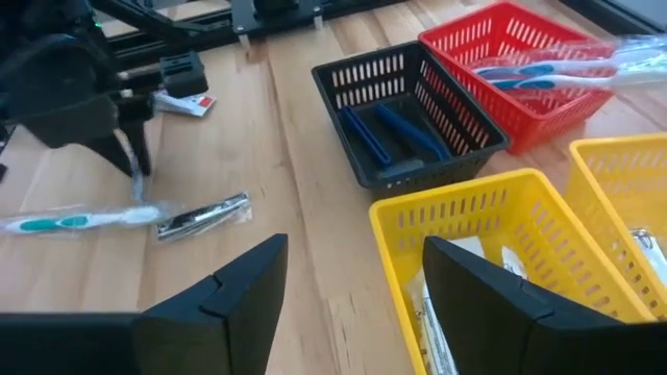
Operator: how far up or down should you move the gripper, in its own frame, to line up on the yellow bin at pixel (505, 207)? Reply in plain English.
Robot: For the arm to point straight at the yellow bin at pixel (505, 207), its up/down shift in the end effector's frame is 3.7 centimeters down.
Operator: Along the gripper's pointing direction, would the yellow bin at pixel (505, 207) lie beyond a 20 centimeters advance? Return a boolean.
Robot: False
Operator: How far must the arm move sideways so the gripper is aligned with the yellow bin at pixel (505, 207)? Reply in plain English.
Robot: For the yellow bin at pixel (505, 207): 10.9 centimeters right.
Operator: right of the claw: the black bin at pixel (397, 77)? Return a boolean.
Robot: True
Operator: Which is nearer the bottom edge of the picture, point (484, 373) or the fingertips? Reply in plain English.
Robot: Point (484, 373) is closer to the bottom edge than the fingertips.
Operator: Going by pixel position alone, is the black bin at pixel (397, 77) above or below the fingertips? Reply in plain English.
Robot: The black bin at pixel (397, 77) appears above the fingertips in the photo.
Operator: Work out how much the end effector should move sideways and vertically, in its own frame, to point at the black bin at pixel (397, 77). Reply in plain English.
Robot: To center the black bin at pixel (397, 77) on the tool axis, the gripper moves 5.7 centimeters right and 4.1 centimeters up.
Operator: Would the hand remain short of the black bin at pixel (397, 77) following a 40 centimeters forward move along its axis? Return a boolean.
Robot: False
